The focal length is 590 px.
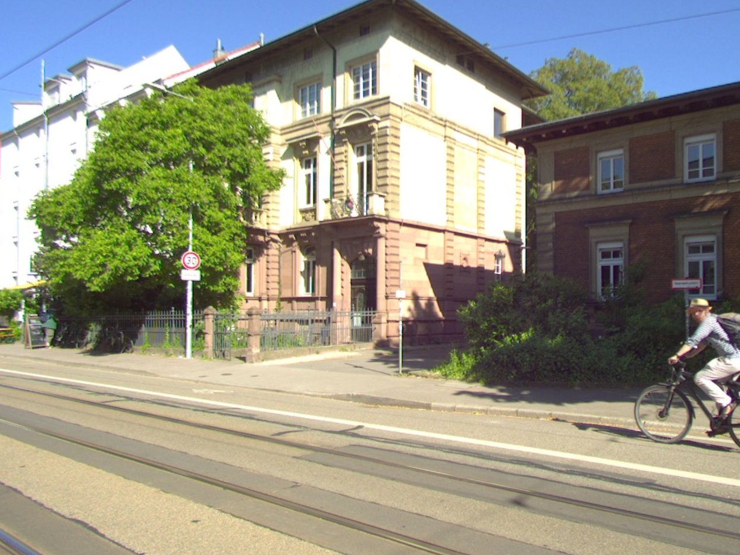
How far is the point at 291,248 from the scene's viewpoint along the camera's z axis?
2704 cm

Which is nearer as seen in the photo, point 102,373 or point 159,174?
point 102,373

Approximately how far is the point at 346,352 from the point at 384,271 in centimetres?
344

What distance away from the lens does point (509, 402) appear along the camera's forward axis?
1093cm

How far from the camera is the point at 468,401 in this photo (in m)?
11.3

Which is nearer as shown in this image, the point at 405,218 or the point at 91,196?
the point at 91,196

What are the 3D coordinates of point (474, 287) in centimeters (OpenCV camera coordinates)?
(487, 44, 2700)

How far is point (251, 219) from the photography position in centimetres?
2830

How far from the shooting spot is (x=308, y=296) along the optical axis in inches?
1142

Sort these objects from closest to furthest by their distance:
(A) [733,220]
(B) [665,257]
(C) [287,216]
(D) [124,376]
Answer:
1. (A) [733,220]
2. (B) [665,257]
3. (D) [124,376]
4. (C) [287,216]

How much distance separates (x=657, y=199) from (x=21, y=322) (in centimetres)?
2984

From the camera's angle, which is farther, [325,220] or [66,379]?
[325,220]

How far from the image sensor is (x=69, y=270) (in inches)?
918

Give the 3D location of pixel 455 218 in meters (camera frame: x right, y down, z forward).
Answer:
(3.82, -2.55, 26.13)

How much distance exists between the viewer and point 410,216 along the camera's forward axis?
2385 cm

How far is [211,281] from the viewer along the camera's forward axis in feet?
77.0

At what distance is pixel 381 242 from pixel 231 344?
647cm

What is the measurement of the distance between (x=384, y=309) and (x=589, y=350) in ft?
36.8

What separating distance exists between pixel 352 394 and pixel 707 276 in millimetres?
13191

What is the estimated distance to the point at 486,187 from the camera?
28.2 metres

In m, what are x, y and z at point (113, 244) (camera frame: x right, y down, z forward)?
(-8.21, -1.03, 20.31)

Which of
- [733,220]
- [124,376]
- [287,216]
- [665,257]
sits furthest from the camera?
[287,216]

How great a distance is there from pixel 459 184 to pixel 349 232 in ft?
19.4
